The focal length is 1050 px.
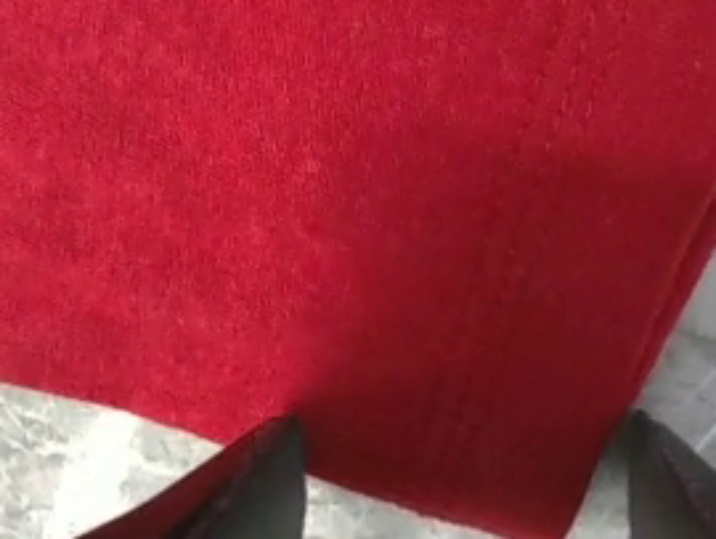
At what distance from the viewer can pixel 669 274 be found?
5.01 inches

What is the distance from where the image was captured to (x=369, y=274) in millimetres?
138

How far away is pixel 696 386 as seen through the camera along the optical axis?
0.453 ft

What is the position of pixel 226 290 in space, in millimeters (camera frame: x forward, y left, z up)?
(144, 17, -3)

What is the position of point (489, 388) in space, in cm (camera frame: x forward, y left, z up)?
(14.2, -1.8, -1.6)

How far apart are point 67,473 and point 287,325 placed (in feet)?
0.166

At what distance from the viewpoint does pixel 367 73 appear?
0.408 feet

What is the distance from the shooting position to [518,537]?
15.4 cm

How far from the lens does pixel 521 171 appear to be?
12.6cm

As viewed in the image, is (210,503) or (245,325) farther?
(245,325)

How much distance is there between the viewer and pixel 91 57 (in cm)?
13.2

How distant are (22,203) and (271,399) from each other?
0.139 feet

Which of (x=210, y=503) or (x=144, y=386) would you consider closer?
(x=210, y=503)

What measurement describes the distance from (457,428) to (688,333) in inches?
1.38

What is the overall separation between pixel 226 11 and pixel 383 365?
51 millimetres

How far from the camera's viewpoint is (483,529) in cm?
15.5

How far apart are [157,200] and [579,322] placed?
5.7 cm

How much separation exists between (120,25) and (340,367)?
5.2 cm

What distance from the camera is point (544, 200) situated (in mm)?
127

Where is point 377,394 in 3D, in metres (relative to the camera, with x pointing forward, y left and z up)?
(0.147, -0.003, -0.018)
